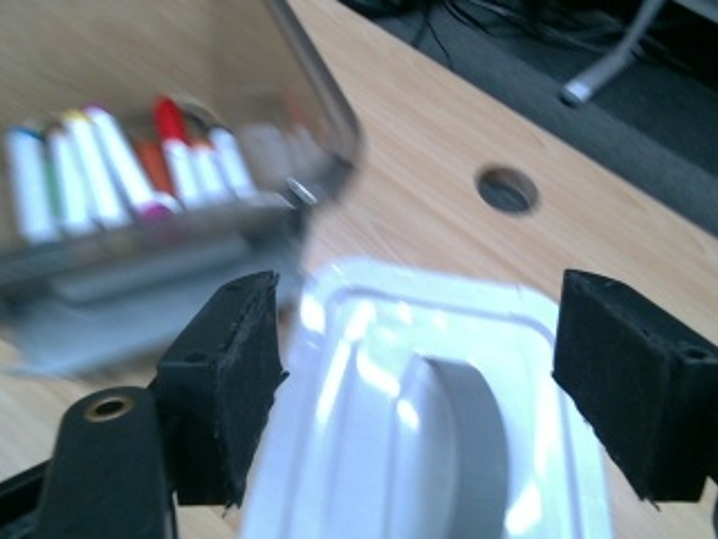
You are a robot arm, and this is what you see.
The spot at [658, 41] is farther from the camera than the white lid located at [351, 371] by 149 cm.
The spot at [517, 84] is farther from the camera than the spot at [155, 259] by 139 cm.
The spot at [526, 79] is farther from the camera than the spot at [308, 427] by 133 cm.
The spot at [7, 97] is farther from the camera than the spot at [75, 378] by 8 cm.
From the white lid located at [351, 371] to the spot at [658, 41] it is 206 cm.
